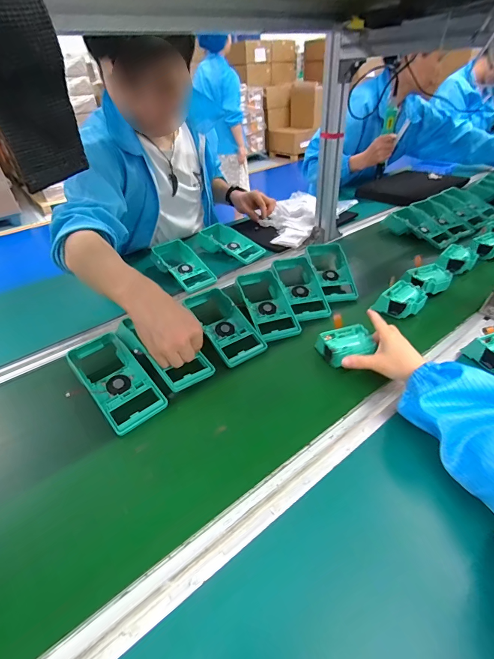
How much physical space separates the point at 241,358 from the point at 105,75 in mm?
565

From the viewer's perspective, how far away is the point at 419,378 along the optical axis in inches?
16.36

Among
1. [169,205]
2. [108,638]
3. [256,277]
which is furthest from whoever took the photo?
[169,205]

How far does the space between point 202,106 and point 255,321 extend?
60.6 cm

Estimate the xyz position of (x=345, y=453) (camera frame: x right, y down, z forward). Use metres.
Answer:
(0.121, 0.152, 0.414)

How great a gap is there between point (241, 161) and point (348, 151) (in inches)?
64.75

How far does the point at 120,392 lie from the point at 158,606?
0.27 m

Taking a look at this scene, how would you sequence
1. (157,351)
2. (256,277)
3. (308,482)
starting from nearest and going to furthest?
1. (308,482)
2. (157,351)
3. (256,277)

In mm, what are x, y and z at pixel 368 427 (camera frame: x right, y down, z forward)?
(159, 128, 442)

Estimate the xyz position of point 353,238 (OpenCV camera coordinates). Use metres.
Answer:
(0.308, -0.260, 0.969)

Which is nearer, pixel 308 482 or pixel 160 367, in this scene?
pixel 308 482

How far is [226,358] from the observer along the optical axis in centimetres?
55.2

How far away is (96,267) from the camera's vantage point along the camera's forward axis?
513 millimetres

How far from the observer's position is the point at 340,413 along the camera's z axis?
1.590ft

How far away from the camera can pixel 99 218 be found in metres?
0.61

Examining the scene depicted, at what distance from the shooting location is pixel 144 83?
612mm

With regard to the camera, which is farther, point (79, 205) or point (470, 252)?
point (470, 252)

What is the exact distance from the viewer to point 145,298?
481 millimetres

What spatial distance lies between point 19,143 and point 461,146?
1714 mm

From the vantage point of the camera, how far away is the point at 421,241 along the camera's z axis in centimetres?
88.4

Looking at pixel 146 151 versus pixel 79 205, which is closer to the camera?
pixel 79 205

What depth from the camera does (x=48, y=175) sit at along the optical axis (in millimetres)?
129

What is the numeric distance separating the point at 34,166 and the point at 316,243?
822 millimetres
